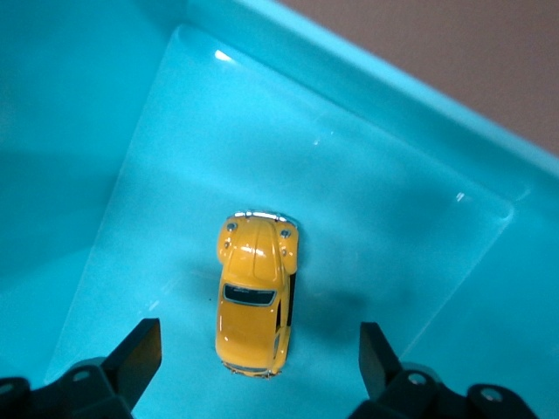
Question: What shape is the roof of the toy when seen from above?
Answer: Roughly rectangular with rounded corners

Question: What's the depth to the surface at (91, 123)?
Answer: 17.2 cm

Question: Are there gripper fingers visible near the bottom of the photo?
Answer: Yes, two dark gripper fingers are visible near the bottom corners.

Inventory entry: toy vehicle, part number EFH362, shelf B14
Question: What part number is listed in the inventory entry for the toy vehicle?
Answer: EFH362

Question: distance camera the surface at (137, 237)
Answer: 23.0 cm

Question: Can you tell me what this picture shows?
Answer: A small yellow-orange toy car sits in a bright blue plastic bin, with two black gripper fingers reaching in from the bottom edge.

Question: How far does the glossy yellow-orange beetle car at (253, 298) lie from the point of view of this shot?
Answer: 19.1 cm

